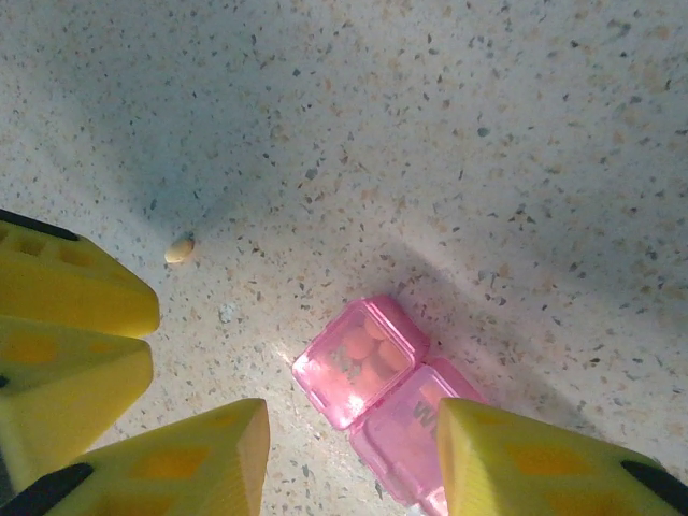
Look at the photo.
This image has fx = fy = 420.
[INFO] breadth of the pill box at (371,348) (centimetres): 3
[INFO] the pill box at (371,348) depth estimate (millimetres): 130
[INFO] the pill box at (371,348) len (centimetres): 4
